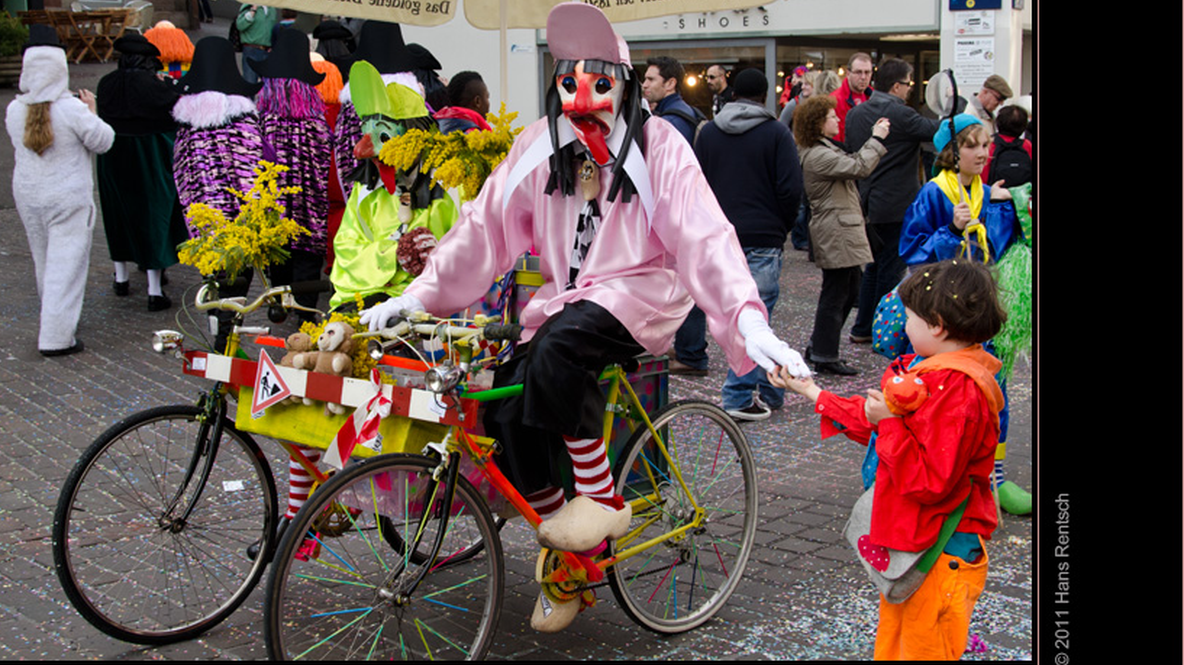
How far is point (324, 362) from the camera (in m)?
3.404
